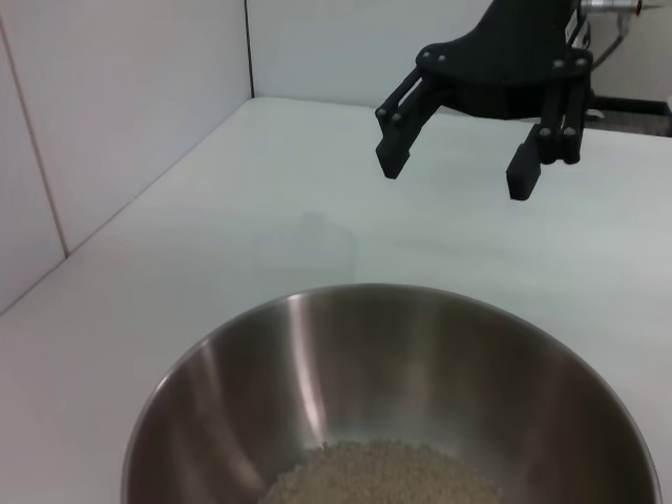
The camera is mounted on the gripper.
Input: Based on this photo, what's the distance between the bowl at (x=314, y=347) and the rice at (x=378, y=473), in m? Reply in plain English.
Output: Straight-line distance, the bowl at (x=314, y=347) to the rice at (x=378, y=473): 0.08m.
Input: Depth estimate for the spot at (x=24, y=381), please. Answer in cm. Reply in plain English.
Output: From where the picture was taken, the spot at (x=24, y=381) is about 43cm away.
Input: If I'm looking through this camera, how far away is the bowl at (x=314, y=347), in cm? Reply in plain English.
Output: The bowl at (x=314, y=347) lies at roughly 37cm from the camera.
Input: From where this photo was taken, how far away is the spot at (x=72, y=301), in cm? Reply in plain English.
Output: In camera coordinates, the spot at (x=72, y=301) has a depth of 50cm.
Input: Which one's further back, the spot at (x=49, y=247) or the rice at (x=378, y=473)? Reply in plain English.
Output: Comparing how far the spot at (x=49, y=247) and the rice at (x=378, y=473) are from the camera, the farther is the spot at (x=49, y=247).
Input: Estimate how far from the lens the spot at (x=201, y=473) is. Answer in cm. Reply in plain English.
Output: Relative to the camera, the spot at (x=201, y=473) sits at a depth of 32cm.
